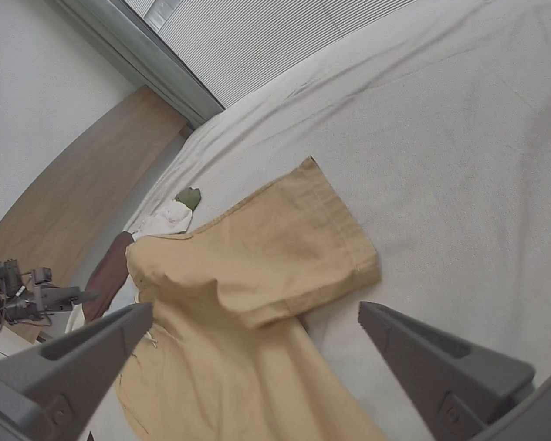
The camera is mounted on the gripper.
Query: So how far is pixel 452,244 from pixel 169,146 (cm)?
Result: Around 150.5 cm, point to point.
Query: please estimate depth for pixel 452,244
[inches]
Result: Roughly 6.5 in.
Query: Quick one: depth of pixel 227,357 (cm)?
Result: It's roughly 22.8 cm from the lens.
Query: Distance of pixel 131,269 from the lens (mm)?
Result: About 374 mm from the camera.
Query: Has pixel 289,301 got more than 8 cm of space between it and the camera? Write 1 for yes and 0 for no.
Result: 1
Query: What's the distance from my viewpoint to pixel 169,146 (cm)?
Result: Somewhere near 131.4 cm.
